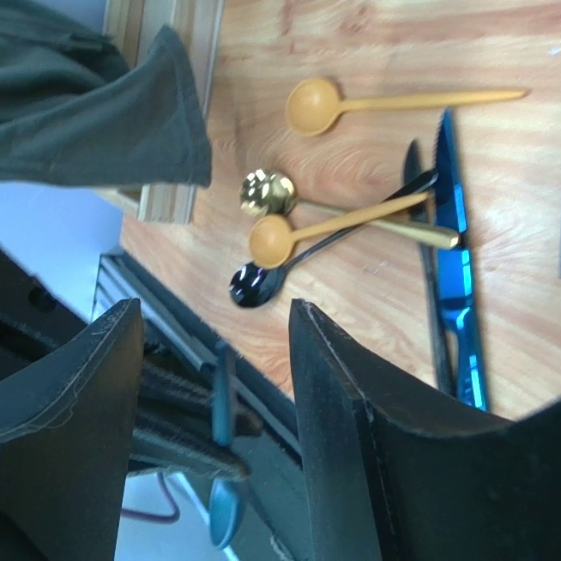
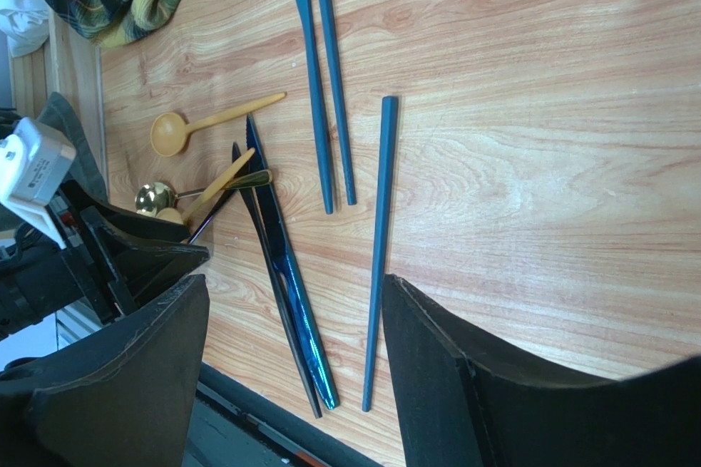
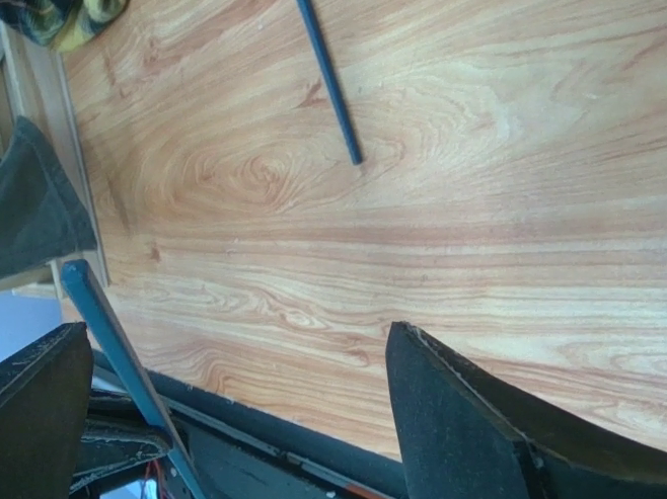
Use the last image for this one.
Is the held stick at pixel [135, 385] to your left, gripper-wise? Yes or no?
Yes
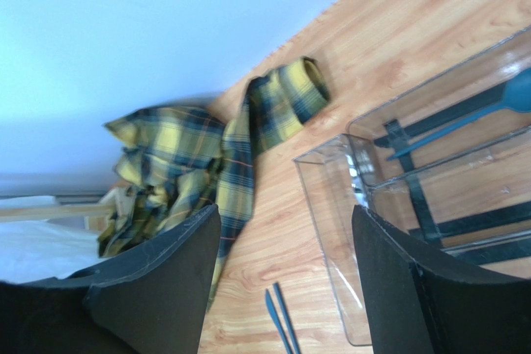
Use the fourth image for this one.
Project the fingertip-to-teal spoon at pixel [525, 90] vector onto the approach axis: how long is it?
169 millimeters
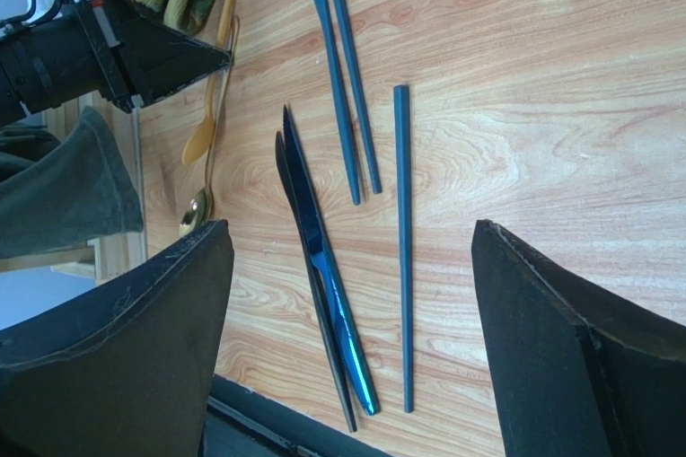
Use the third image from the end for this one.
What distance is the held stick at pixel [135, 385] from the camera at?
186 millimeters
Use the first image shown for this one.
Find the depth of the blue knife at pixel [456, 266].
290 millimeters
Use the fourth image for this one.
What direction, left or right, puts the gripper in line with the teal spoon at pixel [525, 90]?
Right
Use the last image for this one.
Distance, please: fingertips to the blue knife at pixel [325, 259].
244 millimeters
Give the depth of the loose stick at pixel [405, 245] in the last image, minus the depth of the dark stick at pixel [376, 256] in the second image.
64 millimeters
